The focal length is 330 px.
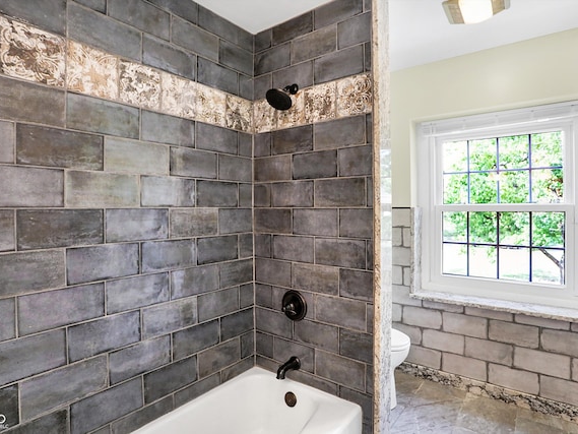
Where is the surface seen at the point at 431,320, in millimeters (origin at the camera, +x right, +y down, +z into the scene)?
(1135, 827, 2582)

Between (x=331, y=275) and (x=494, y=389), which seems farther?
(x=494, y=389)

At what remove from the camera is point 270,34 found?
184 cm

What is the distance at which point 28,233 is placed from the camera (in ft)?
3.70

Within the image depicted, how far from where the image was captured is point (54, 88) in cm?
118

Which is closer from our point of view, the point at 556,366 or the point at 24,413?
the point at 24,413

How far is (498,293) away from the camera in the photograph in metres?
2.42

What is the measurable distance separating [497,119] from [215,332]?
2.41 m

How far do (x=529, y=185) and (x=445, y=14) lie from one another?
134 centimetres

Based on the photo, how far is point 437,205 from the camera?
270 centimetres

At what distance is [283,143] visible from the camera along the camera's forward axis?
1.78m

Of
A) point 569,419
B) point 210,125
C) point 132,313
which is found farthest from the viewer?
point 569,419

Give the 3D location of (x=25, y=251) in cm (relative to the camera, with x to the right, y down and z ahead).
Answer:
(-86, 11, 112)

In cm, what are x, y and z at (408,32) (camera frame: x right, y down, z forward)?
(79, -122, 214)

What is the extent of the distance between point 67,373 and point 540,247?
2824 mm

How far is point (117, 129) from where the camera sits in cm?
134

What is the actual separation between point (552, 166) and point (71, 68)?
283cm

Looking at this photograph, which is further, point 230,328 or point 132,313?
point 230,328

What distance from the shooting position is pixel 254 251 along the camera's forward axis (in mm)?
1935

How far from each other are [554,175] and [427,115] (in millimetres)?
982

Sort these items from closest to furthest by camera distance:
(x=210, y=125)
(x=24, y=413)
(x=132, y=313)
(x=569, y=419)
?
(x=24, y=413) < (x=132, y=313) < (x=210, y=125) < (x=569, y=419)

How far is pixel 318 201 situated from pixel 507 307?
5.40 feet

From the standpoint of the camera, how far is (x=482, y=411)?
7.14 ft
